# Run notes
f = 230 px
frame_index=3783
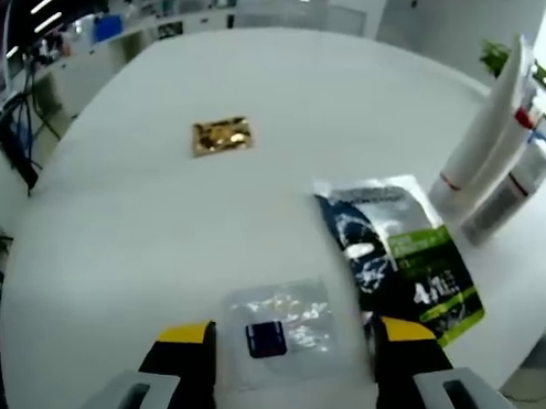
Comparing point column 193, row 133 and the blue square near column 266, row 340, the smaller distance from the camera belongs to the blue square near column 266, row 340.
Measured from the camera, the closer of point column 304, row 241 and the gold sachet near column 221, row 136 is point column 304, row 241.
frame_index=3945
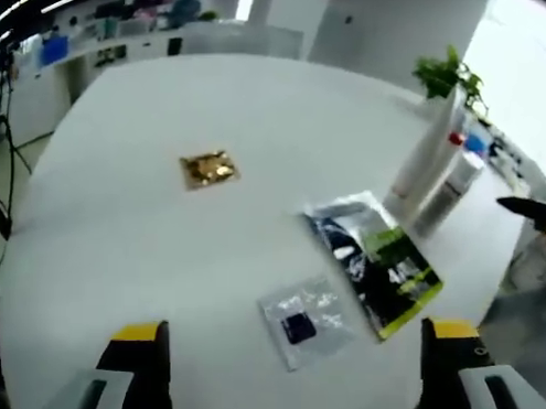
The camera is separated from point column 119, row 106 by 37.8 cm.
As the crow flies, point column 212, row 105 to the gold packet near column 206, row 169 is 20.8 cm.
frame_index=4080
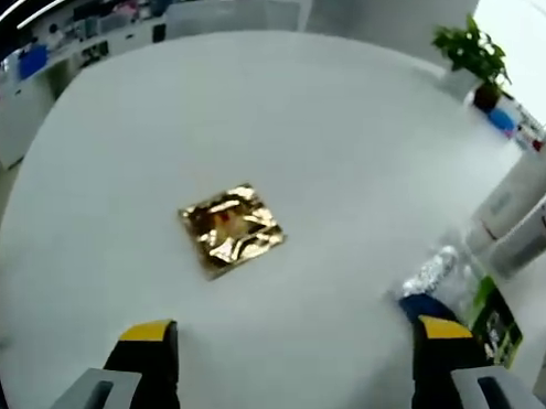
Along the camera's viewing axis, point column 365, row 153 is 24.3 cm out.
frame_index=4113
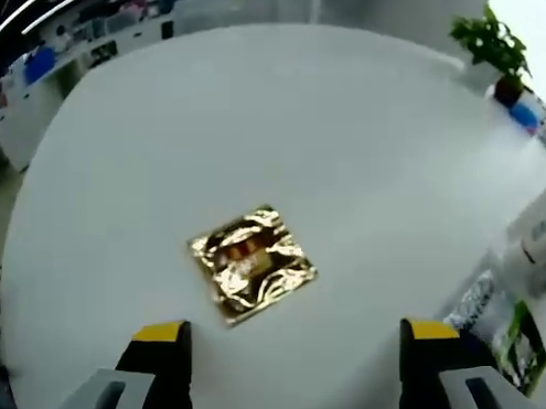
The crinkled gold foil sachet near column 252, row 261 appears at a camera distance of 14.2 cm.
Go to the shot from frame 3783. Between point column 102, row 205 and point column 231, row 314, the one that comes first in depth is point column 231, row 314.
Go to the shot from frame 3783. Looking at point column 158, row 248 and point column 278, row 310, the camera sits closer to point column 278, row 310.
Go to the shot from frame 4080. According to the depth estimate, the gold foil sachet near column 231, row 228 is 16.7 cm from the camera.
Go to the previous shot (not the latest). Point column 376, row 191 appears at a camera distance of 20.6 cm.
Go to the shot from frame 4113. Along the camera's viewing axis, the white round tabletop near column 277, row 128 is 22.8 cm out.
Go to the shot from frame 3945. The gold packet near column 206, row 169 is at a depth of 27.4 cm.
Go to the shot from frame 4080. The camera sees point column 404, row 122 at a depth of 31.9 cm.
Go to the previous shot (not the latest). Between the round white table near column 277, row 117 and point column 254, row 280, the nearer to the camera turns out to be point column 254, row 280.
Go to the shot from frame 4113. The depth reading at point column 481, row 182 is 20.1 cm.
